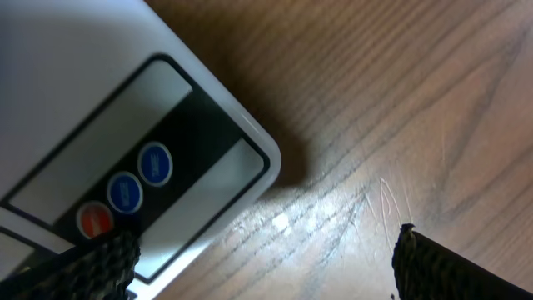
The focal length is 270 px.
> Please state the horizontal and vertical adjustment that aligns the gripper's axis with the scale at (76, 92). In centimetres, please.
5.5 to the left, 5.3 up
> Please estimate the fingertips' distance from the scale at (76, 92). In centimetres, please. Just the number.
7.7
